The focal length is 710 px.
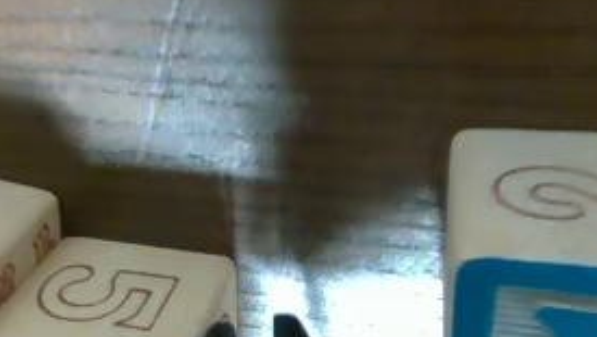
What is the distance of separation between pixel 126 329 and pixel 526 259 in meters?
0.054

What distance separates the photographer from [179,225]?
0.110 m

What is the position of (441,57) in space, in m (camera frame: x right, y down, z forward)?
(0.018, -0.014, 0.091)

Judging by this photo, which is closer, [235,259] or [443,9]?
[443,9]

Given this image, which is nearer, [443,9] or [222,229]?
[443,9]

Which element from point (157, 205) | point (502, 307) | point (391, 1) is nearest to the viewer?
point (502, 307)

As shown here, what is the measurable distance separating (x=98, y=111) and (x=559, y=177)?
0.208ft

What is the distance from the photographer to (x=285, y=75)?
0.313ft

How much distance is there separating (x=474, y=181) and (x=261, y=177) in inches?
1.33

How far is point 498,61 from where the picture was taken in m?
0.090

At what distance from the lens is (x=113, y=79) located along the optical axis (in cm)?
10.1

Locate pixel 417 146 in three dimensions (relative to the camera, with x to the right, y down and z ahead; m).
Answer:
(0.016, -0.003, 0.097)

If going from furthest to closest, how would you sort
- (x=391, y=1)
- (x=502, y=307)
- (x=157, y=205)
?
(x=157, y=205), (x=391, y=1), (x=502, y=307)

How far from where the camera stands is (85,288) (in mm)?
102

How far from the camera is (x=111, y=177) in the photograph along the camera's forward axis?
0.108 m

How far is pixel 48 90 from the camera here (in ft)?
0.339

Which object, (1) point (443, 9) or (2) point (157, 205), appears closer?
(1) point (443, 9)

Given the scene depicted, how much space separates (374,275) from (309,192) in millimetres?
16

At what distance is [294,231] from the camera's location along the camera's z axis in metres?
0.106

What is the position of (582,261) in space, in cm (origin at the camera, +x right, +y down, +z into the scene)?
(2.6, 0.8, 6.7)

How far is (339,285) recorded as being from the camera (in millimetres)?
109

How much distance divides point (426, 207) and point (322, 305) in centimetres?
2.4
